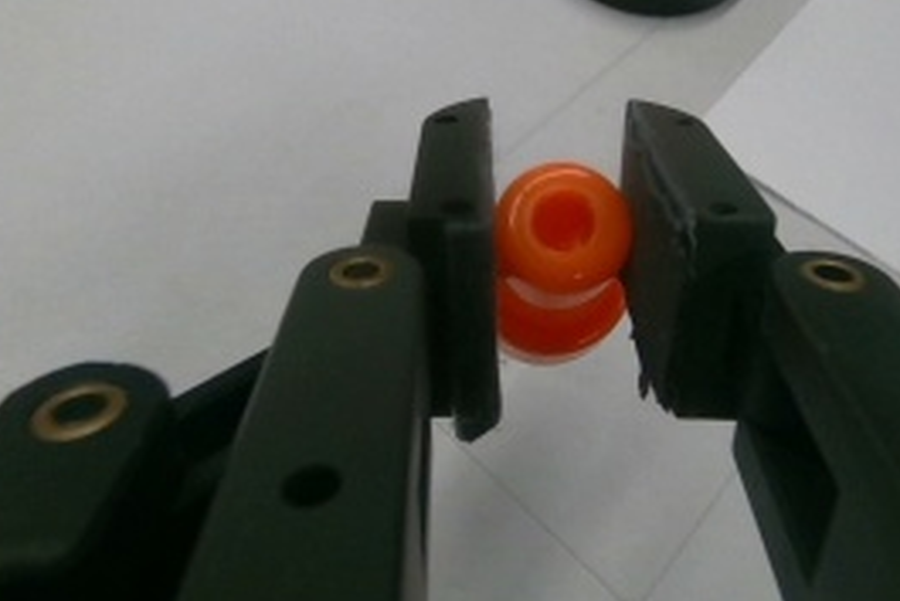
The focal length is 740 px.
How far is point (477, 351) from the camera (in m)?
0.086
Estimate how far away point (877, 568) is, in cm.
5.6
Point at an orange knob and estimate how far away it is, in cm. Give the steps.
Location: (562, 215)
Opposite edges: (563, 164), (563, 358)
Apparent size = 358 - 164 = 194 px
Real size ≈ 3.0 cm
Depth = focal length × real size / apparent size = 740 × 3.0 / 194 = 11.4 cm
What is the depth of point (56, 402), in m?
0.061
